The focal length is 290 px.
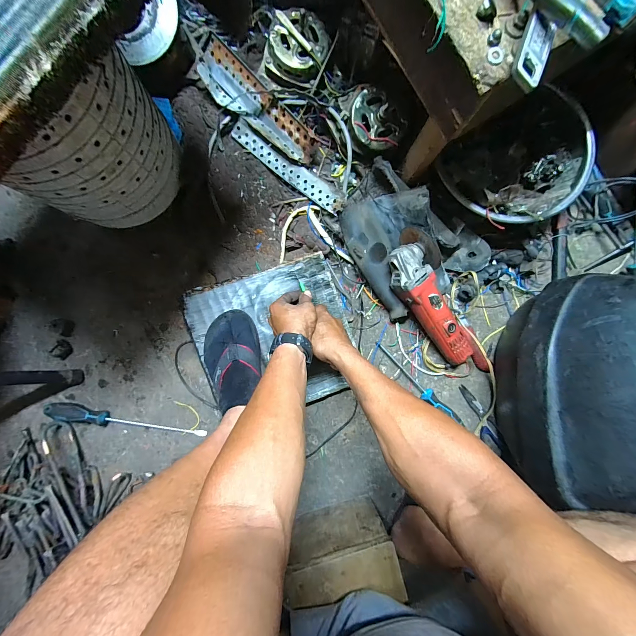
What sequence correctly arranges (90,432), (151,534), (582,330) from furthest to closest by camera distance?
(90,432) > (582,330) > (151,534)

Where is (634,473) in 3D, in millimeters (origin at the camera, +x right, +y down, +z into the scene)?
(390, 192, 363)

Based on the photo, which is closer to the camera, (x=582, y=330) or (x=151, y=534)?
(x=151, y=534)

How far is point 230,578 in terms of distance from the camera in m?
0.207

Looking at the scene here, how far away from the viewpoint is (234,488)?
0.276 m

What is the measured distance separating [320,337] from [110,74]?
0.427 m

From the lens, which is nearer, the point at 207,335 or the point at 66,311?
the point at 207,335

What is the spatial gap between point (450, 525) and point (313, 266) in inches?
17.96

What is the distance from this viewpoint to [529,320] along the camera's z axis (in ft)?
1.660

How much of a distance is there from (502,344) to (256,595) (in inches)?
23.52

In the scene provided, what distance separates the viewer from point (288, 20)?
0.523 meters

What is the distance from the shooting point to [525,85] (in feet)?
0.940

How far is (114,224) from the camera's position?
545 millimetres

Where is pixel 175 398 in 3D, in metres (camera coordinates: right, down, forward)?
(-0.298, 0.167, 0.613)

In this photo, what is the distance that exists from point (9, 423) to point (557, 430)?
101.0cm

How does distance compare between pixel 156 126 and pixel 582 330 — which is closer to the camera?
pixel 582 330

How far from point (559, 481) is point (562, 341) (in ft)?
0.665

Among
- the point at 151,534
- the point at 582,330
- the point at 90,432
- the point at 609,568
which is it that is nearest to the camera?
the point at 609,568

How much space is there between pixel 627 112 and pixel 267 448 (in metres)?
0.869

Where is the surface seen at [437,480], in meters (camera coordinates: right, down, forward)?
(0.125, 0.171, 0.310)

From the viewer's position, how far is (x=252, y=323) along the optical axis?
1.890 ft

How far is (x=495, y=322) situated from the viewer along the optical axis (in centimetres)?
65.2

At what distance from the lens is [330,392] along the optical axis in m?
0.601
